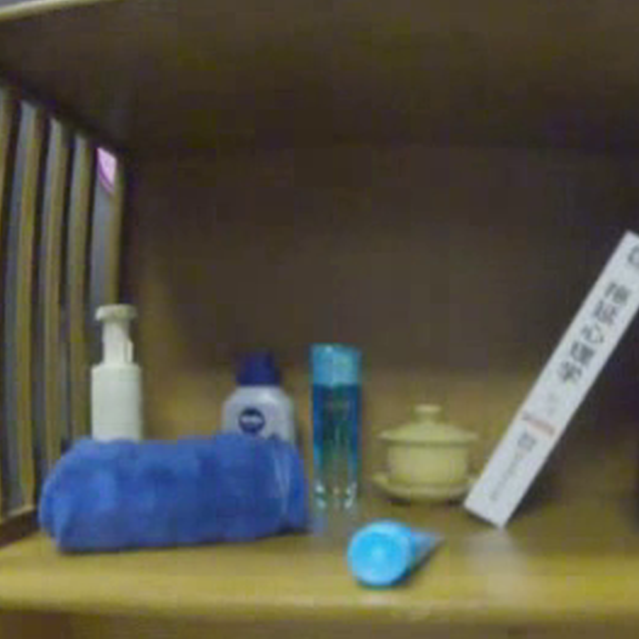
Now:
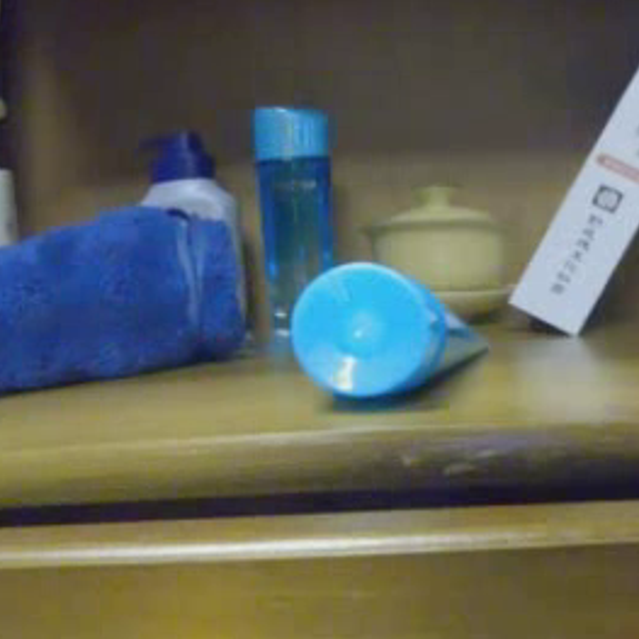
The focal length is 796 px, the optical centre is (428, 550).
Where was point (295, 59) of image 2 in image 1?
[334, 274]
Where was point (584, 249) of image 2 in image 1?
[510, 474]
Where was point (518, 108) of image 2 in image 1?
[490, 329]
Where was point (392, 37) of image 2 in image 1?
[408, 277]
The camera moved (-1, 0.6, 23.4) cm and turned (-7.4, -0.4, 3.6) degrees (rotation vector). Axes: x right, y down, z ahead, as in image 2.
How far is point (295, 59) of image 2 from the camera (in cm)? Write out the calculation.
Same point in image 1: (334, 274)
Lens distortion: too large to triangulate
Depth by eye ~ 40.3 cm
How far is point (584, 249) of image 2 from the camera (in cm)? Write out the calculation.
Same point in image 1: (510, 474)
Lens distortion: too large to triangulate
Depth by eye ~ 30.7 cm
